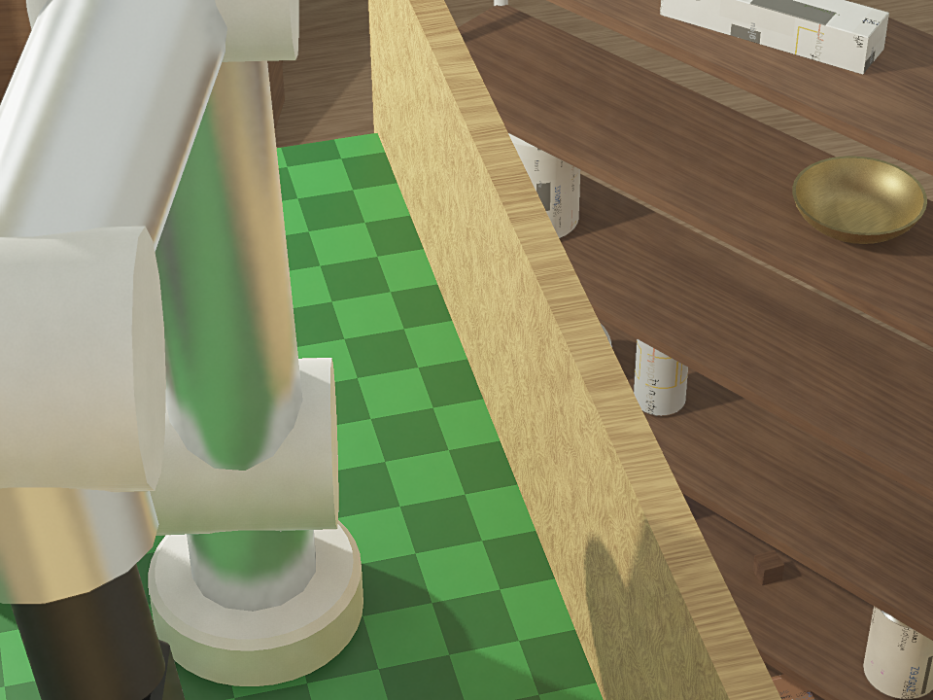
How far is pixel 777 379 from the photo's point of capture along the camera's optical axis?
6.240 ft

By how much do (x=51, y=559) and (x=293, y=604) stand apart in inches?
15.76

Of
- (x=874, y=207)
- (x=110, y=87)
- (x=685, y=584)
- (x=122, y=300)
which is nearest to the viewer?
(x=122, y=300)

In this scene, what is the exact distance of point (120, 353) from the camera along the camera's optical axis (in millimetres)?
614

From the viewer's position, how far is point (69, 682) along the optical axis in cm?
68.2

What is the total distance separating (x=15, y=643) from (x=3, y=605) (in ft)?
0.094

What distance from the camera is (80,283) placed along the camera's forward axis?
620mm

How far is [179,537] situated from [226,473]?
123 mm

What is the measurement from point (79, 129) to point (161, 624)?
1.438 ft

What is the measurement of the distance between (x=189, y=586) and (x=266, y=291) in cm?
23.4

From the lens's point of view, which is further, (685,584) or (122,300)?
(685,584)

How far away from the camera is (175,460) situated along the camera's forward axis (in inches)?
38.10

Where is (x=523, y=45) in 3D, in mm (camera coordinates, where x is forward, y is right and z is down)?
(2041, 56, -301)

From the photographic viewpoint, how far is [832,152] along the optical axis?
9.962ft

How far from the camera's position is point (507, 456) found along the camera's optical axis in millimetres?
1171

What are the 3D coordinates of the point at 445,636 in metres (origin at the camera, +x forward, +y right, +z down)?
(1.072, -0.011, 0.149)

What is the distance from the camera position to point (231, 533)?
100.4cm

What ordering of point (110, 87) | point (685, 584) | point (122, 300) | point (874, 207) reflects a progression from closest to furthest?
point (122, 300), point (110, 87), point (685, 584), point (874, 207)

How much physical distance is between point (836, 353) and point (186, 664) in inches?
40.16

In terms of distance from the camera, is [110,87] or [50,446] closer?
[50,446]

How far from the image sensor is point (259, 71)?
0.786 meters

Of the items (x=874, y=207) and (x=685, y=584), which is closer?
(x=685, y=584)

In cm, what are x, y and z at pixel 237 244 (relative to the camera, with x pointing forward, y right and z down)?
(84.2, -9.3, -4.3)
